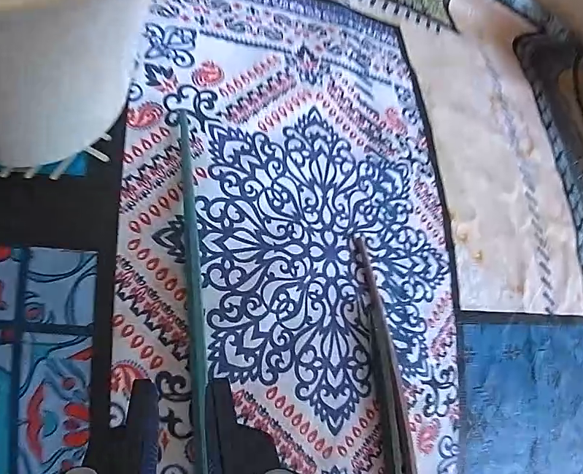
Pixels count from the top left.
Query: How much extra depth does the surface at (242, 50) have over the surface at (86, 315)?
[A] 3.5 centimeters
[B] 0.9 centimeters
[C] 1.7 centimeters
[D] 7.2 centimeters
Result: D
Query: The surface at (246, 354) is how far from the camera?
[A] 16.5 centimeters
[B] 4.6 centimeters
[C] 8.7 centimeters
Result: A
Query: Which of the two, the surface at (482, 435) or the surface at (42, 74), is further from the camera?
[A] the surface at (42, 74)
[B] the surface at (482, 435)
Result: B
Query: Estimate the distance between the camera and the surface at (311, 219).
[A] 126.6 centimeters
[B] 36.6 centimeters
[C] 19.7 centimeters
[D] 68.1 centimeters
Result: C
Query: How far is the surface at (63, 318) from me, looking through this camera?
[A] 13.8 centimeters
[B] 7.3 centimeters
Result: A
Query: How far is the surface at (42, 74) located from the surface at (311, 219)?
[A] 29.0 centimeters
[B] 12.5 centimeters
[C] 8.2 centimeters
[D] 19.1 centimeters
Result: B
